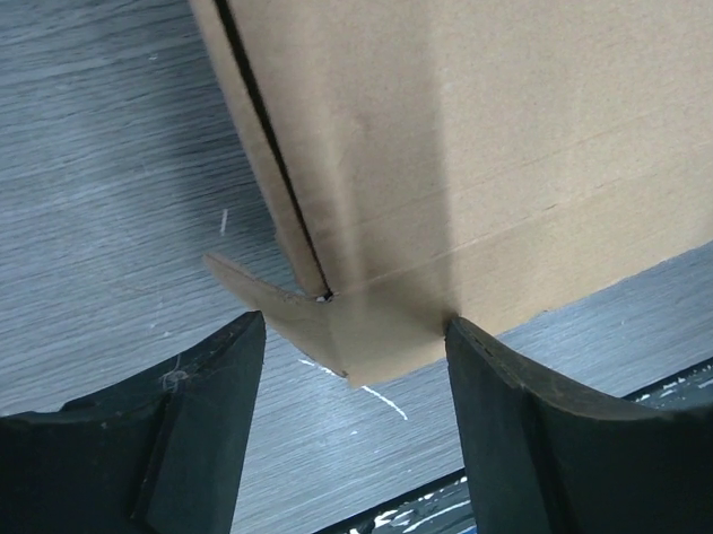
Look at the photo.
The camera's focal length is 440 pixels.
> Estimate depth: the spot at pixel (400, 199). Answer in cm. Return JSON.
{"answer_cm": 11.5}
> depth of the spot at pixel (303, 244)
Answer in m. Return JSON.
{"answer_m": 0.115}
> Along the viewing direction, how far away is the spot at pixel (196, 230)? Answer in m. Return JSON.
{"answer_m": 0.163}
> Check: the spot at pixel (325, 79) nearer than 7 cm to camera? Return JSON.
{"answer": false}
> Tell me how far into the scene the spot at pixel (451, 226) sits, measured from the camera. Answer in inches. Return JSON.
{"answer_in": 4.9}
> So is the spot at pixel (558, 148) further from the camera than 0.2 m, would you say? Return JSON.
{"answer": false}
